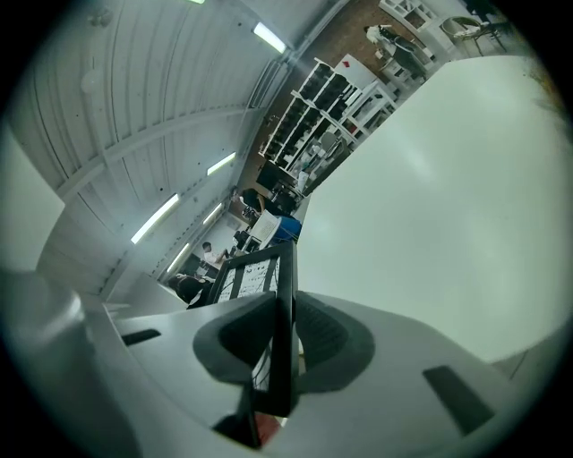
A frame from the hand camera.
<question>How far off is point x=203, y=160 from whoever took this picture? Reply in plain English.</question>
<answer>From where the picture was taken, point x=203, y=160 is about 295.6 centimetres away.</answer>
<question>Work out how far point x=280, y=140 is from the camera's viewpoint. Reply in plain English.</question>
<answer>Measured from the camera, point x=280, y=140 is 342.9 centimetres away.</answer>
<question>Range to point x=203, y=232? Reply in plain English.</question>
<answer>Looking through the camera, point x=203, y=232 is about 467.6 centimetres away.</answer>
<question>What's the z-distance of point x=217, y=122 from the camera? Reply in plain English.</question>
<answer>The depth of point x=217, y=122 is 236.5 centimetres.</answer>
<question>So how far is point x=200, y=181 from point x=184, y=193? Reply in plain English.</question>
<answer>The distance from point x=200, y=181 to point x=184, y=193 is 63.7 centimetres.</answer>
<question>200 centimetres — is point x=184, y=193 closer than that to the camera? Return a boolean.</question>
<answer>False</answer>
